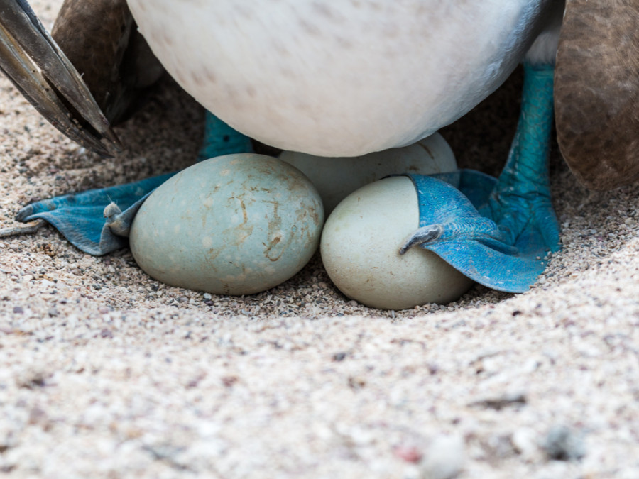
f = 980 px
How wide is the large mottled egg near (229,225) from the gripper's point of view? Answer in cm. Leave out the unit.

4.3

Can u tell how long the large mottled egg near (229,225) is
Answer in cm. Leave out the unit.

6.1

